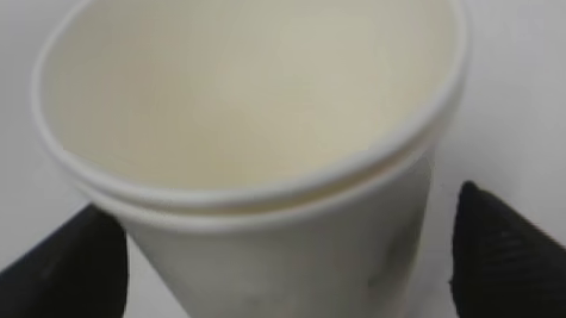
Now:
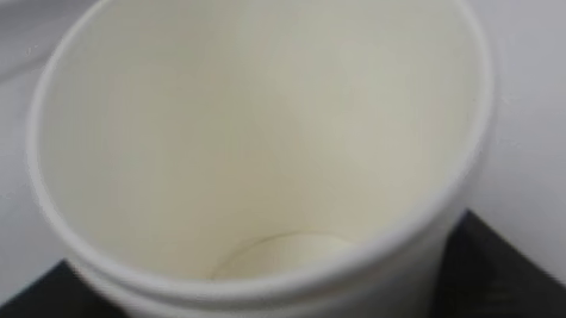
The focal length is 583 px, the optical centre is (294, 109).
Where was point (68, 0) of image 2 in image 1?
out of view
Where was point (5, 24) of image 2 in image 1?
out of view
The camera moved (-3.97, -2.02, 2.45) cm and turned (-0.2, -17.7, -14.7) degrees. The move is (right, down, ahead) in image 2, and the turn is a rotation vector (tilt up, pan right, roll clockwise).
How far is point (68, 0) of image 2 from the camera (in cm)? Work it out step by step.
Match in image 1: out of view, so can't triangulate
Estimated depth ≈ 35.8 cm
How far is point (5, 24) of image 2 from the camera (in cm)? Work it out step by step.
Match in image 1: out of view, so can't triangulate
Estimated depth ≈ 34.8 cm
